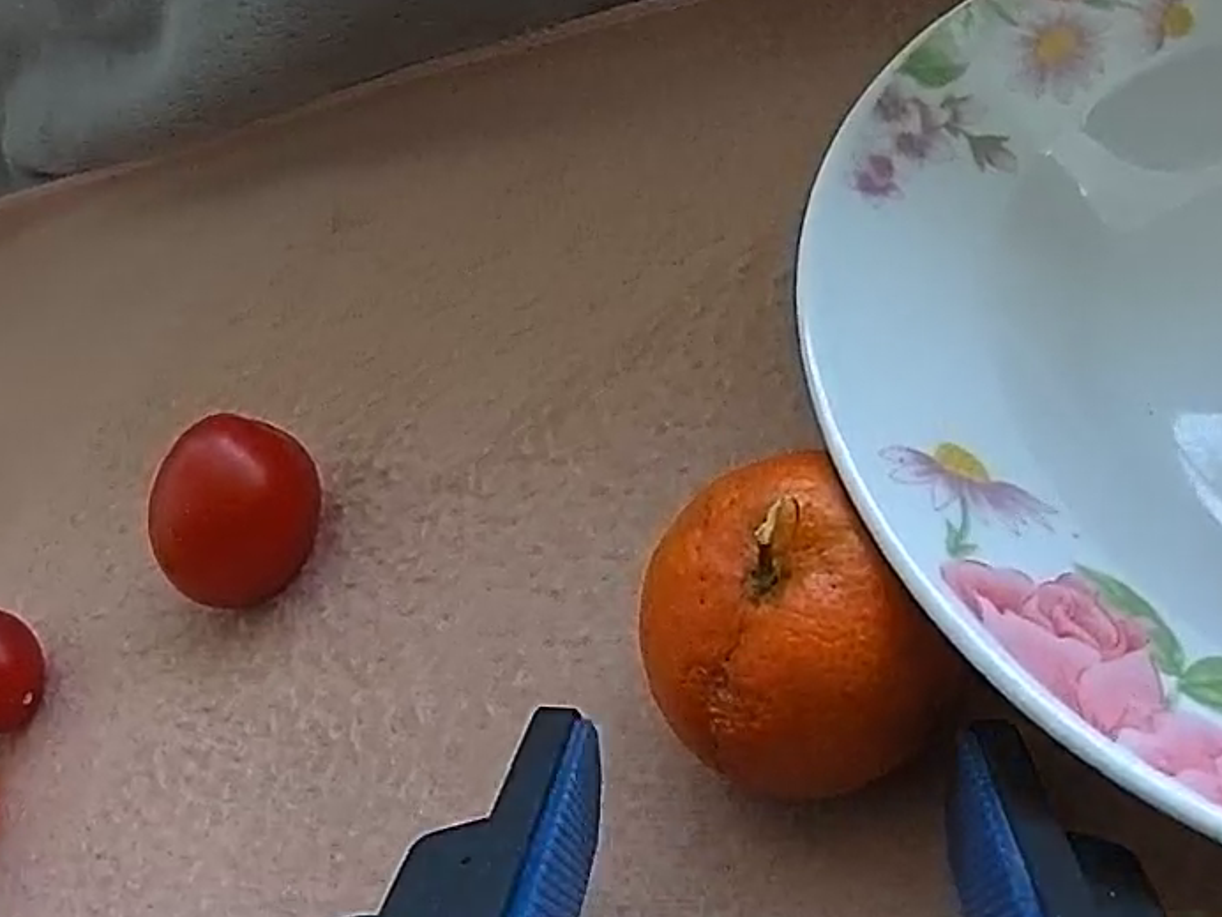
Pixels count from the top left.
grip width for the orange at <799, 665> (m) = 0.031
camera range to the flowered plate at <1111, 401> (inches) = 5.7
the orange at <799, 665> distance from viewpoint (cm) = 11.4
